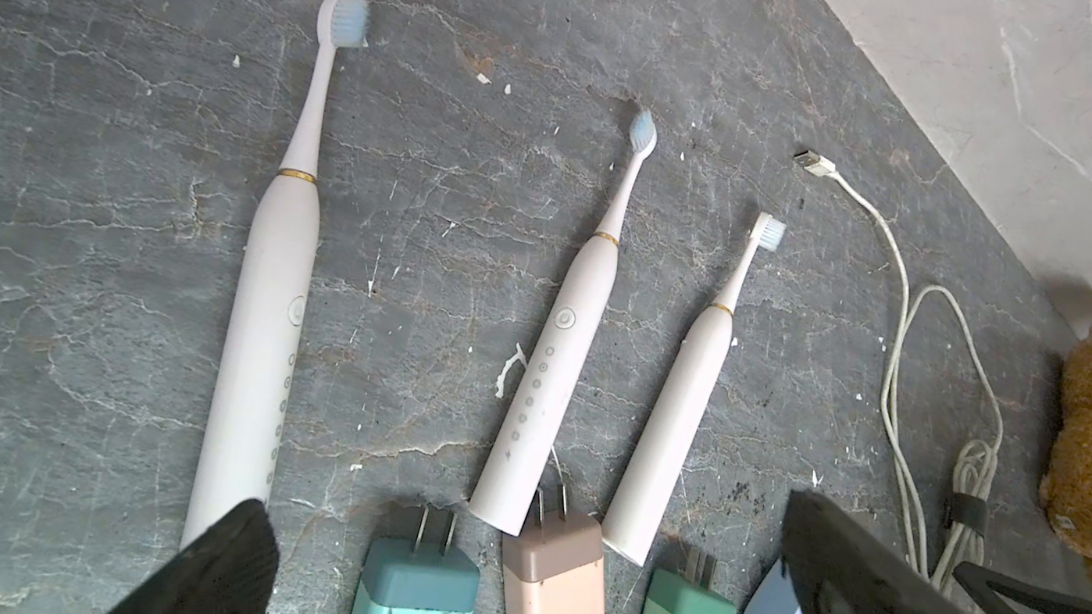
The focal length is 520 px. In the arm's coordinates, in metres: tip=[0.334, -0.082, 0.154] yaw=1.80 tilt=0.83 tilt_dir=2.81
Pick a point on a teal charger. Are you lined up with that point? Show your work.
Teal charger: pixel (417, 586)
Spot straight below the gripper: (358, 436)
Offset right in the image: about 0.020 m
Offset up in the image: about -0.048 m
Image right, in the arm's axes = (cos(yaw), sin(yaw)) = (cos(1.80), sin(1.80)) = (-0.227, 0.974)
Image up, in the arm's axes = (-sin(yaw), cos(yaw)) = (-0.974, -0.227)
Move = offset right * image right + offset up * image up = 0.020 * (-0.227, 0.974) + (-0.048) * (-0.974, -0.227) = (0.042, 0.030) m
Goal = tip + move = (0.334, -0.082) + (0.042, 0.030) = (0.376, -0.052) m
Length of the move = sqrt(0.042^2 + 0.030^2) = 0.052 m
Lined up (within 0.02 m)? 0.052 >= 0.02, so no
